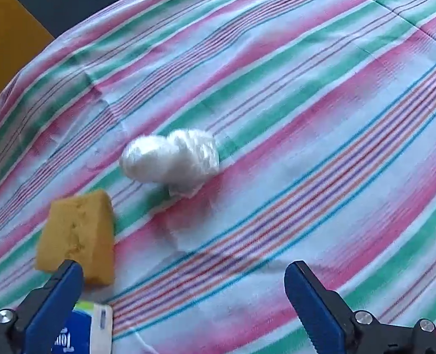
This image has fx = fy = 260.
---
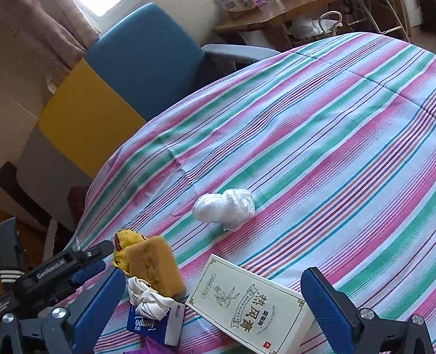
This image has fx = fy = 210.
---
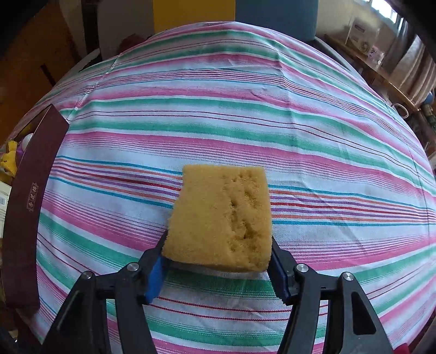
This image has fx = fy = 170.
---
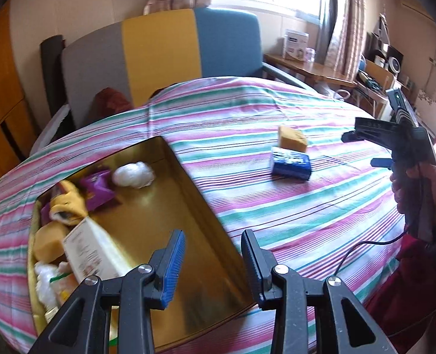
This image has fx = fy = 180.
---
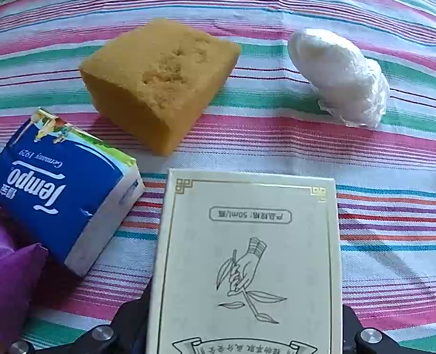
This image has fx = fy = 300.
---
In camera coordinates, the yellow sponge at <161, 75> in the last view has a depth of 13.0 centimeters.
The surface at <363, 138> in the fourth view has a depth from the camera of 20.5 centimeters.
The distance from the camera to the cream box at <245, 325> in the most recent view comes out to 6.9 centimeters.
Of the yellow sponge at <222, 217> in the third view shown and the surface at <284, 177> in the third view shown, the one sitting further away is the surface at <284, 177> in the third view shown.
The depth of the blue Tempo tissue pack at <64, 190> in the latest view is 10.9 centimeters.
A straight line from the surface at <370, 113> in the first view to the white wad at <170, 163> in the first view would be 15.2 centimeters long.
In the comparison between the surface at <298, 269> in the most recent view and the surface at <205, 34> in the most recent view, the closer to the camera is the surface at <298, 269> in the most recent view.
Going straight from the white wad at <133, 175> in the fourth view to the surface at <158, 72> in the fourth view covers 77.1 centimeters.
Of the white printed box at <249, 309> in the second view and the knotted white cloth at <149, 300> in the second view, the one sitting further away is the knotted white cloth.
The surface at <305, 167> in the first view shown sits 16.7 centimeters from the camera.
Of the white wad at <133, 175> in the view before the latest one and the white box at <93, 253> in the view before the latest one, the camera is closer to the white box.
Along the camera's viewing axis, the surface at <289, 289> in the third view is 6.4 centimeters out.
